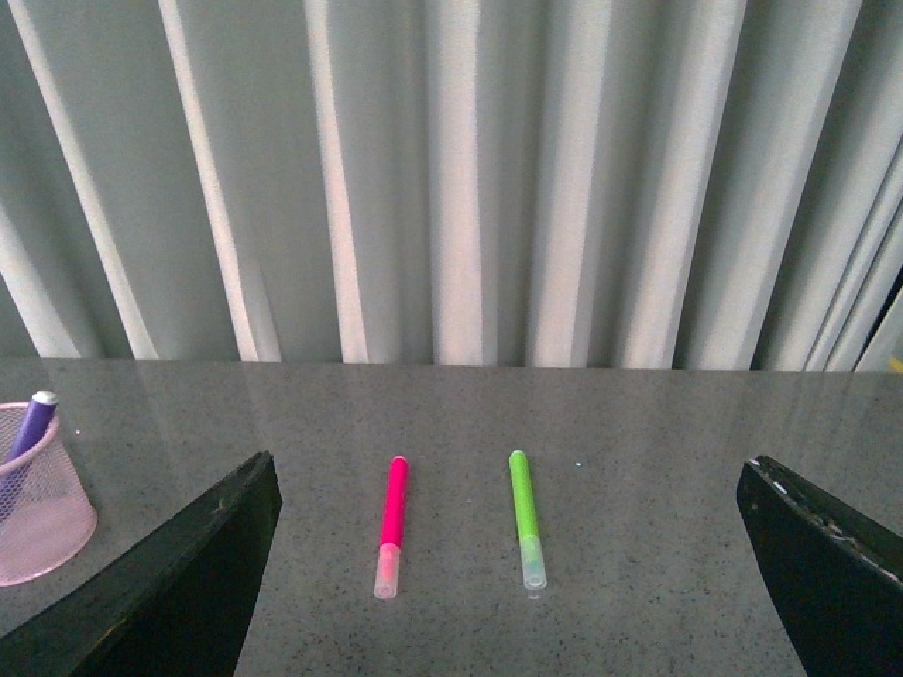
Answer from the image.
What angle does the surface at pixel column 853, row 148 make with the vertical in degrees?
0
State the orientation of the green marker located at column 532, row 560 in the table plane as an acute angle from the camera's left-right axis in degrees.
90
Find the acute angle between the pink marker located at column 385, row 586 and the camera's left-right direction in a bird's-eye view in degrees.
90
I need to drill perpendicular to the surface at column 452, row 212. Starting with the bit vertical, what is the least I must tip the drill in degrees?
89
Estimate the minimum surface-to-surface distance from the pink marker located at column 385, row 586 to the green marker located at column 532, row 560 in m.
0.088
